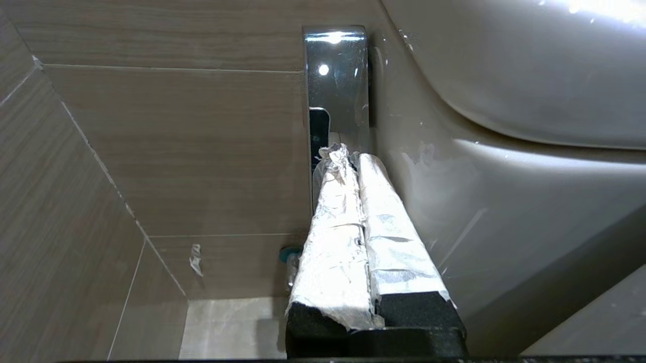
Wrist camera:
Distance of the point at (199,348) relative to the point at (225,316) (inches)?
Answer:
3.2
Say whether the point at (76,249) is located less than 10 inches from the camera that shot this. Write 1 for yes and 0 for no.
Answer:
0
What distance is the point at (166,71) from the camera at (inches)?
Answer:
12.6
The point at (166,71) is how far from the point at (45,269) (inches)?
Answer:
10.8
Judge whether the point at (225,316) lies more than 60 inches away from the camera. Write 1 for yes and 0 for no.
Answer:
0
